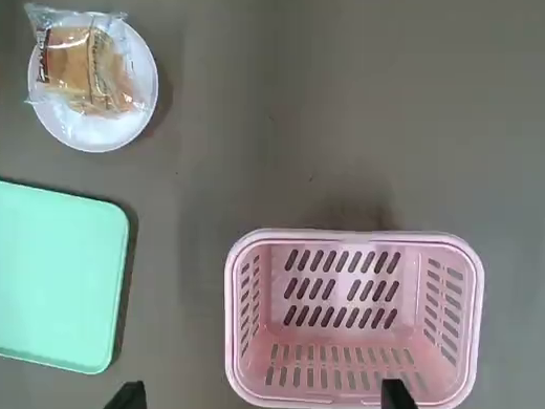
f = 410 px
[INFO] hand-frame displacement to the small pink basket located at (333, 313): right: 7 centimeters, down: 10 centimeters, forward: 43 centimeters
